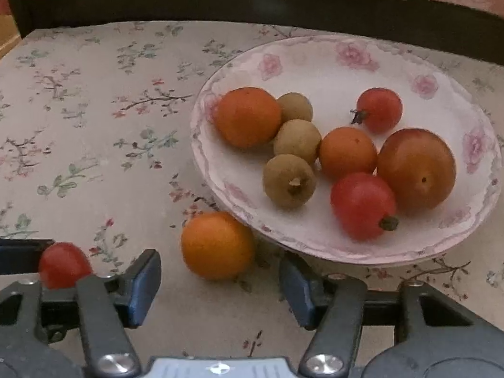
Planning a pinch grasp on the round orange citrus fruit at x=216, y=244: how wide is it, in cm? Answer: 3.4 cm
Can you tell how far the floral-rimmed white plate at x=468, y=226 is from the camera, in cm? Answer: 13.1 cm
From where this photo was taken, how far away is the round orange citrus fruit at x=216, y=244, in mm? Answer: 152 mm
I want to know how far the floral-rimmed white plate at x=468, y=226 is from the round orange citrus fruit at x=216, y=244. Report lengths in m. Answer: 0.116 m
